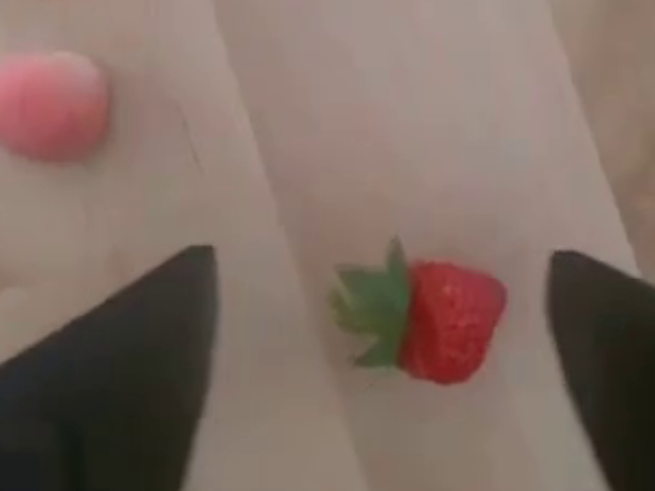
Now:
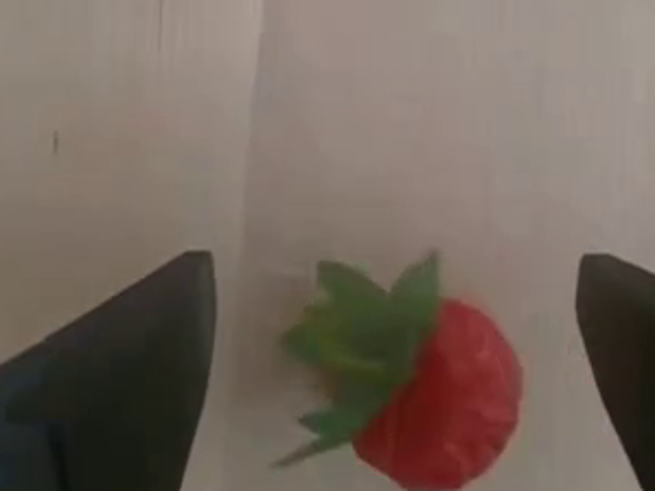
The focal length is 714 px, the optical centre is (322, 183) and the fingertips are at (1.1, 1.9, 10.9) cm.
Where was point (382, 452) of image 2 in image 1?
[417, 366]
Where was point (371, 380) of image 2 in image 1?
[388, 326]
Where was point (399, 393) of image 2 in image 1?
[409, 328]
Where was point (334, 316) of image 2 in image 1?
[354, 299]
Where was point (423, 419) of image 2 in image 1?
[427, 339]
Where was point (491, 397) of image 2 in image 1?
[461, 313]
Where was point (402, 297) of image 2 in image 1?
[392, 271]
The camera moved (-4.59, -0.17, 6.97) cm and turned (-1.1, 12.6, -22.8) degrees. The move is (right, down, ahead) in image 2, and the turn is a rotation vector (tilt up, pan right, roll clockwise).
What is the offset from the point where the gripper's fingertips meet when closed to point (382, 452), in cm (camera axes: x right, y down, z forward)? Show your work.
Same point in image 1: (417, 366)
Lens distortion: small
With the camera's turn undone = (417, 366) rotated by (1.1, -12.6, 22.8) degrees = (187, 344)
Shift in x = 187 − 382 = -195 px
Pixels from centre = 187 − 322 = -135 px
Depth = (focal length × move right − pixels from centre × move ahead) ÷ shift = (714 × (-4.59) − (-135) × 6.97) ÷ (-195) = (-3277.26 − (-940.95)) ÷ (-195) = -2336.31 ÷ (-195) = 12.0 cm
Right of the camera = (x − centre x) × depth ÷ focal length = (382 − 322) × 12.0 ÷ 714 = 1.0 cm
Down from the camera = (y − centre y) × depth ÷ focal length = (452 − 183) × 12.0 ÷ 714 = 4.5 cm
Offset = (right, down, depth) − fingertips = (1.0, 4.5, 12.0) − (1.1, 1.9, 10.9) = (-0.1, 2.6, 1.1) cm
Would closing now pinch that exact spot? no
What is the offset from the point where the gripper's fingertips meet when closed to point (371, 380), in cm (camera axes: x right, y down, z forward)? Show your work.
Same point in image 1: (388, 326)
Lens distortion: small
With the camera's turn undone = (388, 326) rotated by (1.1, -12.6, 22.8) degrees = (176, 297)
Shift in x = 176 − 371 = -195 px
Pixels from centre = 176 − 322 = -146 px
Depth = (focal length × move right − pixels from centre × move ahead) ÷ shift = (714 × (-4.59) − (-146) × 6.97) ÷ (-195) = (-3277.26 − (-1017.62)) ÷ (-195) = -2259.64 ÷ (-195) = 11.6 cm
Right of the camera = (x − centre x) × depth ÷ focal length = (371 − 322) × 11.6 ÷ 714 = 0.8 cm
Down from the camera = (y − centre y) × depth ÷ focal length = (380 − 183) × 11.6 ÷ 714 = 3.2 cm
Offset = (right, down, depth) − fingertips = (0.8, 3.2, 11.6) − (1.1, 1.9, 10.9) = (-0.3, 1.3, 0.7) cm
Would closing now pinch that exact spot? maybe
